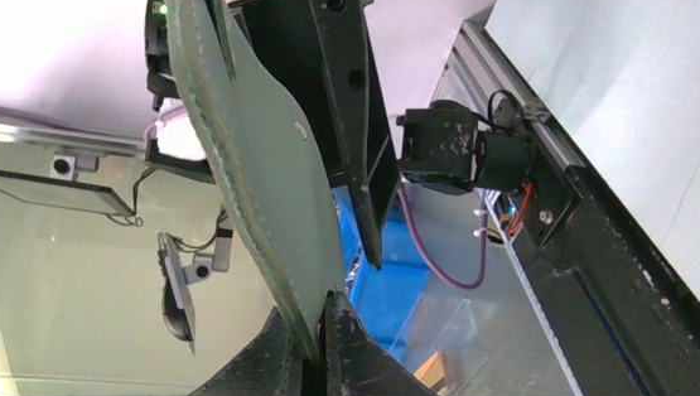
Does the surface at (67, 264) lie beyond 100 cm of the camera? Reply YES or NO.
YES
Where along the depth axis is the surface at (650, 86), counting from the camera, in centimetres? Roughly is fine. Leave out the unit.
47
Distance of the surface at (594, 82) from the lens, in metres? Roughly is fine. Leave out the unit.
0.54
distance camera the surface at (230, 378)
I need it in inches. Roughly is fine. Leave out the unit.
3
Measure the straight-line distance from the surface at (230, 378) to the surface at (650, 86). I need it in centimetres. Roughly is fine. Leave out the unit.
49
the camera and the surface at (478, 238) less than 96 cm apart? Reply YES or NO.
YES
